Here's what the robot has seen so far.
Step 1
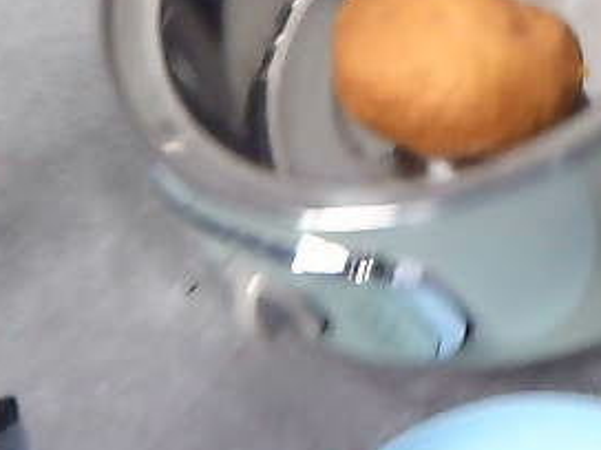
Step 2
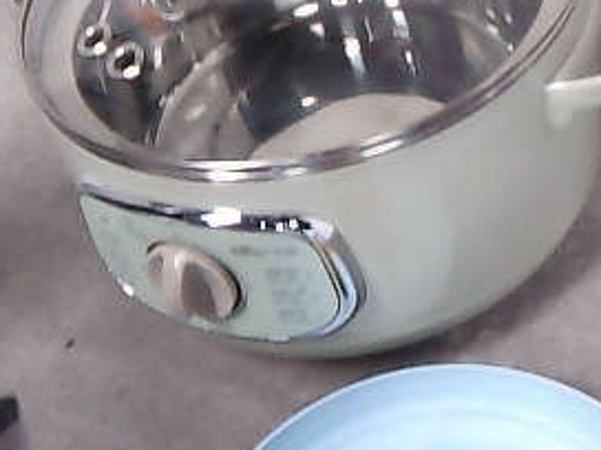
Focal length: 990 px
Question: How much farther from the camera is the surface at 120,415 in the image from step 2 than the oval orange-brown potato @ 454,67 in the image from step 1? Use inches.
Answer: 5.4 inches

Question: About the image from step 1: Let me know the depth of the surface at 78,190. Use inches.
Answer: 20.7 inches

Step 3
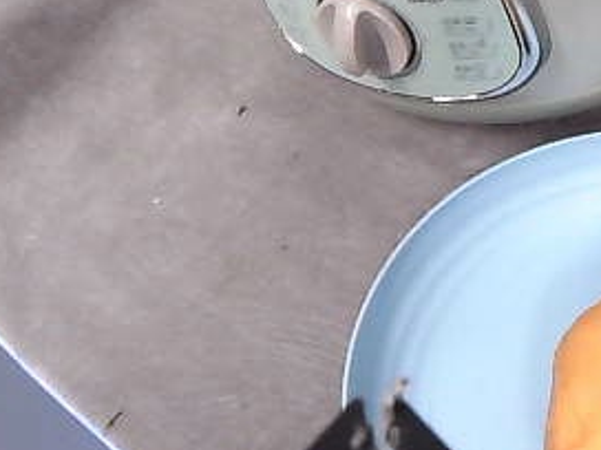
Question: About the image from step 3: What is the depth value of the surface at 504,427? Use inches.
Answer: 14.0 inches

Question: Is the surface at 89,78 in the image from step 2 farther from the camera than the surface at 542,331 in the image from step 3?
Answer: yes

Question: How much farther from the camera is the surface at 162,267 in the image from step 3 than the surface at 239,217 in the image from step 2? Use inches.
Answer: 3.7 inches

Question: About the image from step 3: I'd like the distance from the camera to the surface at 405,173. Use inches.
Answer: 17.1 inches

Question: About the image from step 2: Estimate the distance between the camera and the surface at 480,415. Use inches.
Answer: 15.9 inches

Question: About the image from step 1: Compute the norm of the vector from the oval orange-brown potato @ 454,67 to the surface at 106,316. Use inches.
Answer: 9.0 inches

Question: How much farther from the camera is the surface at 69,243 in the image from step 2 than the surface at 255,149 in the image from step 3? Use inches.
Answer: 2.8 inches

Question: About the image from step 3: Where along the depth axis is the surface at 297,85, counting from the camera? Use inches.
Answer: 19.1 inches

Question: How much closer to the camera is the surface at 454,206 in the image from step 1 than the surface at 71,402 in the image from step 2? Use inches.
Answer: 8.2 inches

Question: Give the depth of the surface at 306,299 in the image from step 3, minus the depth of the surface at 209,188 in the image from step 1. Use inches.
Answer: 4.4 inches

